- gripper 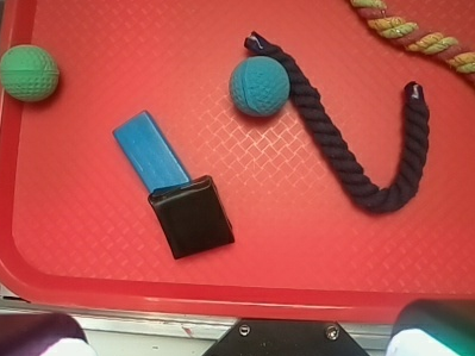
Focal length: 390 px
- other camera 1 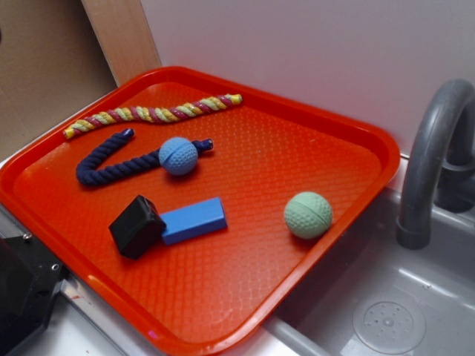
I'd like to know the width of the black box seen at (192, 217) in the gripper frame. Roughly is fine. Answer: 43 mm
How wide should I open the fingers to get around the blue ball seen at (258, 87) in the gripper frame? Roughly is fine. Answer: 40 mm
